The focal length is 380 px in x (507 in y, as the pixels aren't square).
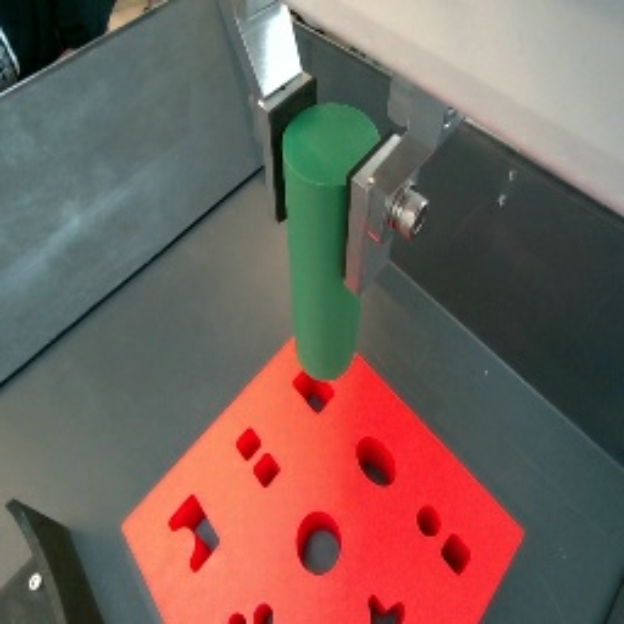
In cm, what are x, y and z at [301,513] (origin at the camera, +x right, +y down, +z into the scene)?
(-0.3, 12.2, 30.7)

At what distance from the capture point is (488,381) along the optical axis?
0.398 m

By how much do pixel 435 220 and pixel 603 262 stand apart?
0.148 metres

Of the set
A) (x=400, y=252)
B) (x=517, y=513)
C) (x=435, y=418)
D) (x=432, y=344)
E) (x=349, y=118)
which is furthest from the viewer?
(x=400, y=252)

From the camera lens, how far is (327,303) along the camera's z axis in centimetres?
15.3

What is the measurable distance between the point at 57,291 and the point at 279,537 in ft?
1.159

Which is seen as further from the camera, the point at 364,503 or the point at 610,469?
the point at 610,469

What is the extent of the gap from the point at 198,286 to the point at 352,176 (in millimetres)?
393

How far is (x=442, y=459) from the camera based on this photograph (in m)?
0.317

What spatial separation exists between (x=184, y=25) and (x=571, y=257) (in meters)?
0.498

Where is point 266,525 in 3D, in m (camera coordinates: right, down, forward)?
(-0.031, 0.129, 0.305)

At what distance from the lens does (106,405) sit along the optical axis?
1.362 ft

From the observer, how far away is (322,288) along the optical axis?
0.485ft

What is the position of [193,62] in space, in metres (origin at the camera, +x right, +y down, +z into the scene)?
(-0.152, -0.256, 0.516)

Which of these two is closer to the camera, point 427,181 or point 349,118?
point 349,118

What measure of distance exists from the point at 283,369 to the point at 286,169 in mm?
254

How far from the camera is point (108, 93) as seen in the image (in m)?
0.470

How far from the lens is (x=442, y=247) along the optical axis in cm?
40.1

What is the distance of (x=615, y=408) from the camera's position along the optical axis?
13.02 inches

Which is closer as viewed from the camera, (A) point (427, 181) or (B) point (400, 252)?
(A) point (427, 181)

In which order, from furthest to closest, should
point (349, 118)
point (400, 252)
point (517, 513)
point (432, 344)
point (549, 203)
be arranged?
1. point (400, 252)
2. point (432, 344)
3. point (517, 513)
4. point (549, 203)
5. point (349, 118)

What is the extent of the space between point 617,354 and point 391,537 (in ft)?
0.712

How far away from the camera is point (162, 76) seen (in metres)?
0.498
